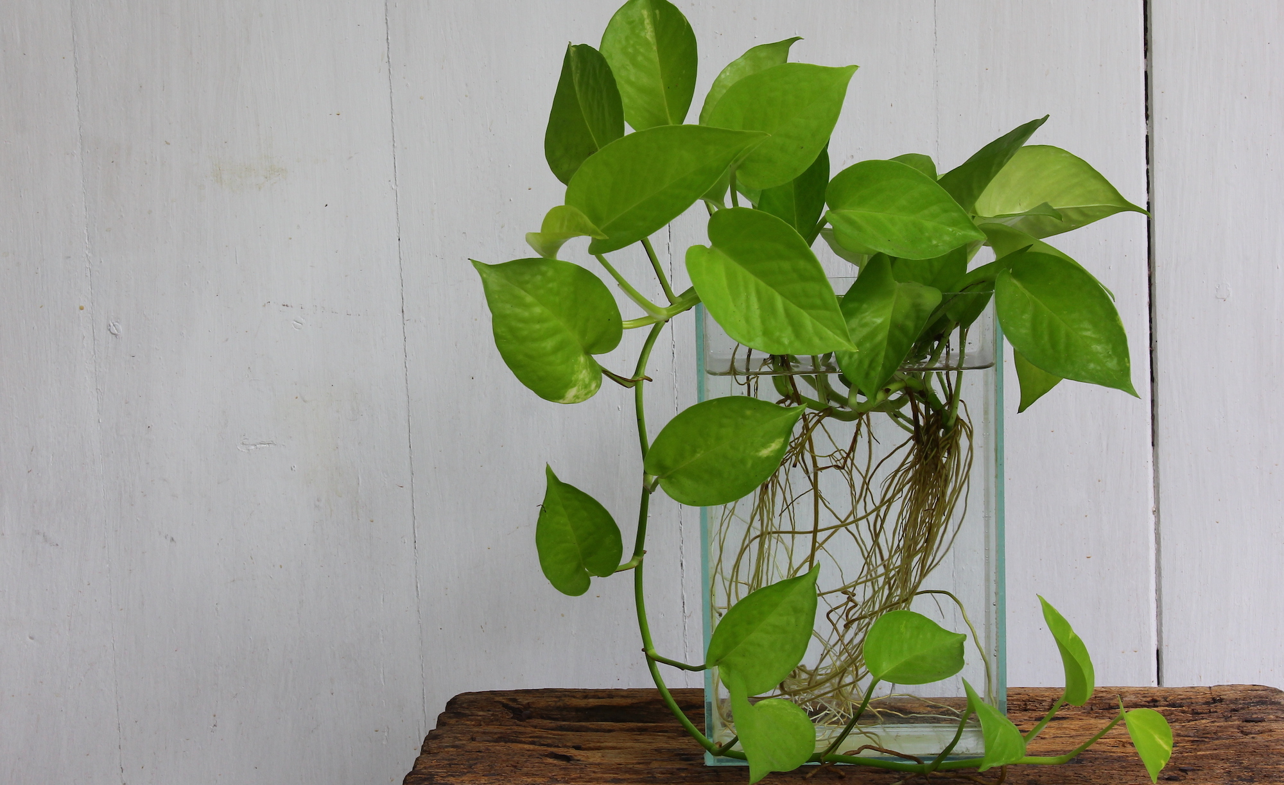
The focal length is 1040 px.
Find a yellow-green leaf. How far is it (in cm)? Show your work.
Pixel: (1050, 190)
Opposite edges: (986, 187), (1144, 210)
Apparent size = sqrt((1144 - 986)^2 + (210 - 187)^2) = 160 px
Actual size: about 8.6 cm
Distance from the camera = focal length * actual size / apparent size = 1040 * 8.6 / 160 = 55.9 cm
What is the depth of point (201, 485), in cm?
84.1
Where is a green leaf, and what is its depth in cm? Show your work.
Pixel: (651, 177)
Opposite edges: (584, 213), (761, 133)
Apparent size = sqrt((761 - 584)^2 + (213 - 133)^2) = 194 px
Actual size: about 9.2 cm
Distance from the camera = focal length * actual size / apparent size = 1040 * 9.2 / 194 = 49.3 cm
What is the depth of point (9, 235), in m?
0.833
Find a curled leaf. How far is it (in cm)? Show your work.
Pixel: (551, 325)
Opposite edges: (507, 262), (596, 391)
Apparent size = sqrt((596 - 507)^2 + (391 - 262)^2) = 157 px
Actual size: about 7.7 cm
Distance from the camera = focal length * actual size / apparent size = 1040 * 7.7 / 157 = 51.0 cm
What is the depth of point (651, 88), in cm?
56.2
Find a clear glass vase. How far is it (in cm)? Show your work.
Pixel: (869, 536)
Opposite edges: (850, 282), (881, 756)
Apparent size = sqrt((881 - 850)^2 + (756 - 282)^2) = 475 px
Actual size: about 27.5 cm
Distance from the camera = focal length * actual size / apparent size = 1040 * 27.5 / 475 = 60.2 cm
